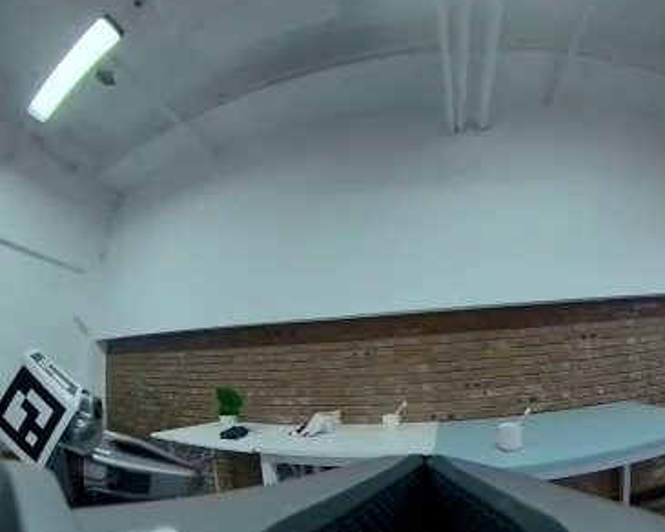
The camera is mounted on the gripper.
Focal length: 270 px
From where the camera is, is point (365, 155) the more distant one compared to point (492, 316)? Return a boolean.

true

From this vantage point, how far off is point (450, 226)?

about 1.53 m

am i right that point (314, 452) is further from camera than point (301, 294)
Return a boolean.

false

What's the depth of point (531, 378) in this frame?

about 1.16 m

I need to know: is point (319, 208) over 3.7 m from the camera? Return a boolean.

false

What's the distance between point (365, 155) and point (314, 452)?

about 1.82 m

Point (319, 208) is how far from point (301, 294)?

about 0.59 m

